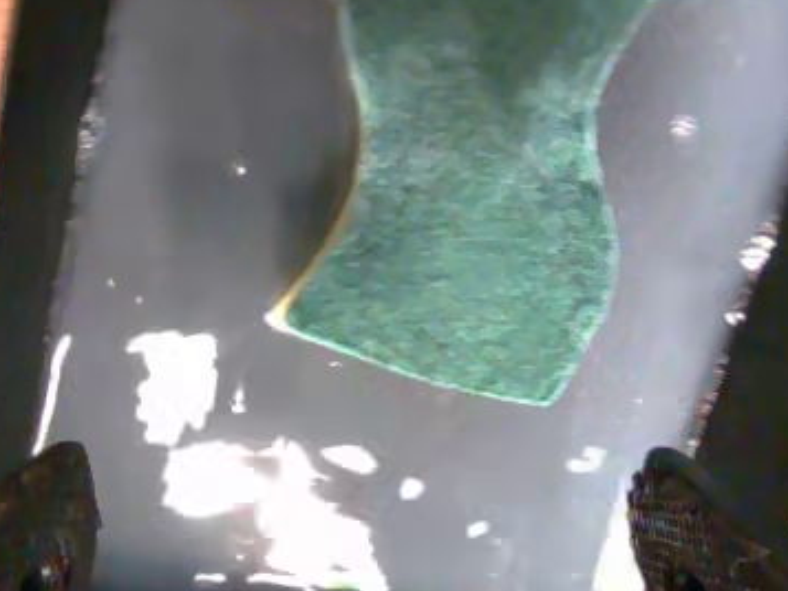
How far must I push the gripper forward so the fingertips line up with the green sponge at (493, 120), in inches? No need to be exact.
3 in
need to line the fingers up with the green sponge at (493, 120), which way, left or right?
right
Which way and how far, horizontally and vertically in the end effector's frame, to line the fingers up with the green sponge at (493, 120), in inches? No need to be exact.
right: 1 in and up: 1 in
